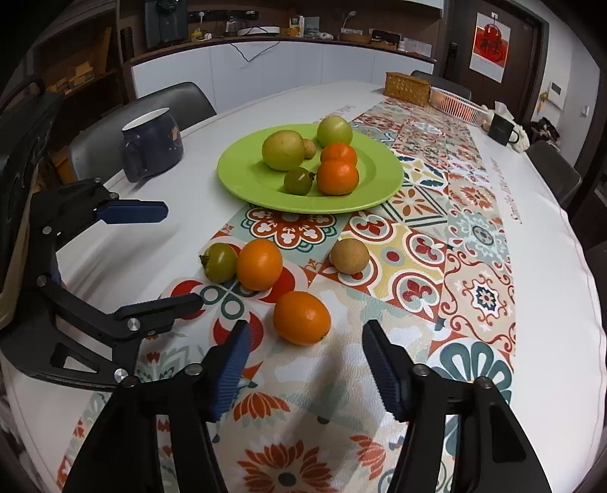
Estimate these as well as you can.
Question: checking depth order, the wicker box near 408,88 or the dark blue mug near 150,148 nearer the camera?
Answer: The dark blue mug.

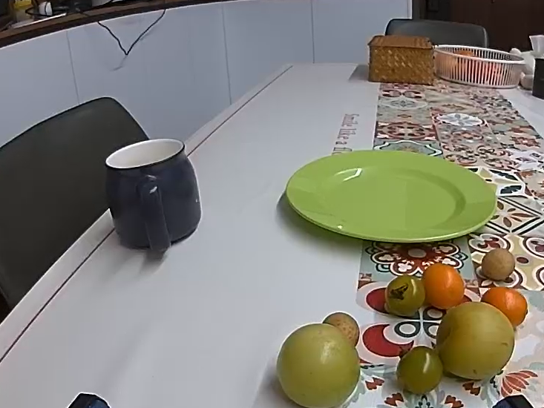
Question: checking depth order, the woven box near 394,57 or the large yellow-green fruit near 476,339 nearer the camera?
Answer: The large yellow-green fruit.

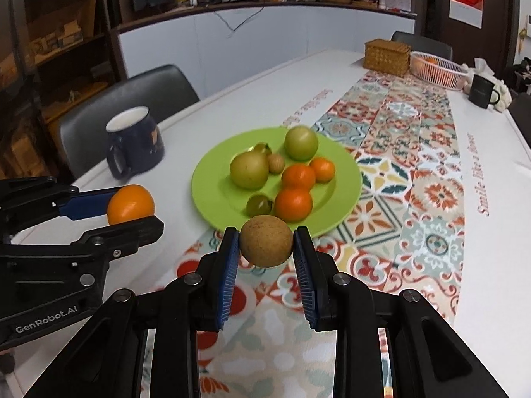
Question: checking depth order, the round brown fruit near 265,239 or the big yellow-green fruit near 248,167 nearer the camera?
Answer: The round brown fruit.

